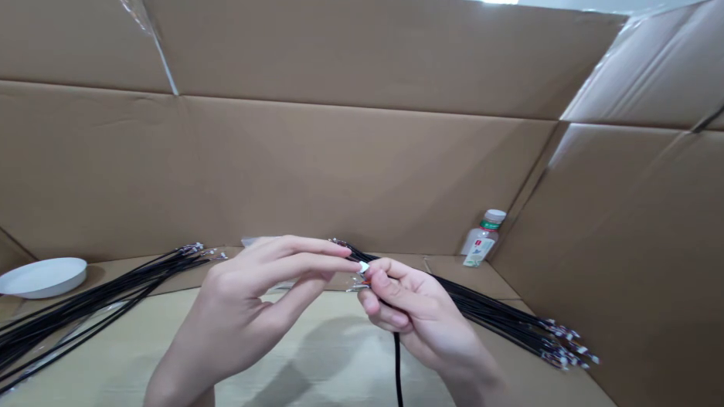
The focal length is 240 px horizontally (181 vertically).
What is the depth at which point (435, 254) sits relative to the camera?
68.1cm

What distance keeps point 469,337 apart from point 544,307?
456mm

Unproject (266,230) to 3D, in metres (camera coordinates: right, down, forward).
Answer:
(-0.250, 0.095, 0.619)

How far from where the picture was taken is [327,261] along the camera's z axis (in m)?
0.15

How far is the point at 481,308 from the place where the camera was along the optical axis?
46.4 cm

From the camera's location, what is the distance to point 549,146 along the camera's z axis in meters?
0.54

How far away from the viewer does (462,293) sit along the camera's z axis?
0.50 m

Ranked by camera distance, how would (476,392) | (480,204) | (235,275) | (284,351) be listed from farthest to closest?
(480,204) > (284,351) > (476,392) > (235,275)

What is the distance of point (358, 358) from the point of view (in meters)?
0.34

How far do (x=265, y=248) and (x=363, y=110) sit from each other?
0.44 metres

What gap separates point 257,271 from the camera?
0.13 m

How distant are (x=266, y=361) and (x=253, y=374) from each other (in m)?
0.03

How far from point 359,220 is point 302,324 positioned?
33.8 centimetres

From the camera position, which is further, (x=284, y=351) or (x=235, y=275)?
(x=284, y=351)

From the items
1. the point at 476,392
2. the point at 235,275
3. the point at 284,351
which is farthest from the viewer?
the point at 284,351

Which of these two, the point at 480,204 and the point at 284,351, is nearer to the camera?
the point at 284,351

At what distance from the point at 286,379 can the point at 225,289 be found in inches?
13.35

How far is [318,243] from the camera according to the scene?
0.17m

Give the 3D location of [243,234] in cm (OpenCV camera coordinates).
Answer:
(-30.7, 10.9, 61.0)

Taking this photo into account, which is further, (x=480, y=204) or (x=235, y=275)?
(x=480, y=204)

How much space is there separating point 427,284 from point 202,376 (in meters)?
0.17

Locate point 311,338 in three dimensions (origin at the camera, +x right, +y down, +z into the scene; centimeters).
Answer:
(-8.8, 30.9, 37.1)

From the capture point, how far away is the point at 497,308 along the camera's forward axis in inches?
18.09
